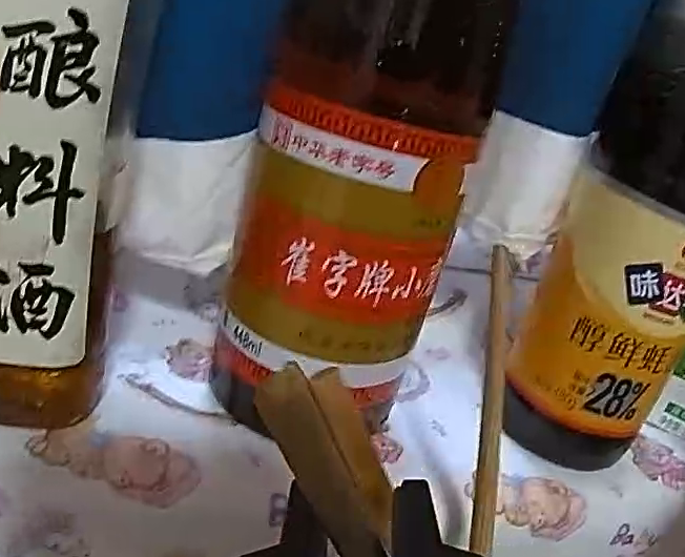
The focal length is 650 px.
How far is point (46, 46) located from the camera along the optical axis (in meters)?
0.123

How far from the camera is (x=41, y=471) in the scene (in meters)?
0.153

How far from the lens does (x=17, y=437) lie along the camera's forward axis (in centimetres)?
16.0

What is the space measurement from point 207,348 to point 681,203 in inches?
6.45

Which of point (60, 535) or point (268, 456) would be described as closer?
point (60, 535)

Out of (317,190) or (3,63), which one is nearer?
(3,63)

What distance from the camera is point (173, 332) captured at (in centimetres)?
22.4

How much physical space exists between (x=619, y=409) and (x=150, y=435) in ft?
0.507

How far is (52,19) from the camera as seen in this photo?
12.0cm

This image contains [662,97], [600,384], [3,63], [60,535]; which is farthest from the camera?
[600,384]

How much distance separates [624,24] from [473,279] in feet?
0.454

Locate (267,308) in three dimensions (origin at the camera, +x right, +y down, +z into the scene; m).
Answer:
(-0.021, 0.008, 0.178)

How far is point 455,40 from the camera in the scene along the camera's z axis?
154mm

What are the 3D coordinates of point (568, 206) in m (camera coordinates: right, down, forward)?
(0.077, -0.025, 0.210)

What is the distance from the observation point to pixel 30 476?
0.151 metres

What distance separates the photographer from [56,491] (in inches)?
5.89

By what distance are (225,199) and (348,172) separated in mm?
49

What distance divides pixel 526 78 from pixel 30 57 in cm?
14.6

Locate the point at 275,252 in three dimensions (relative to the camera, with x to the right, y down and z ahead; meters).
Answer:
(-0.018, -0.007, 0.172)

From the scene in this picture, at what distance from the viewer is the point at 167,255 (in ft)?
0.659

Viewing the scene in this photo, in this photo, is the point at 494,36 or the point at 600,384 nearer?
the point at 494,36

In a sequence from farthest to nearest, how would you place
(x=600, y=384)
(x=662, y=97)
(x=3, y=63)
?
(x=600, y=384) → (x=662, y=97) → (x=3, y=63)

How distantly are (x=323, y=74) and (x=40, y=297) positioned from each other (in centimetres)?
9.0
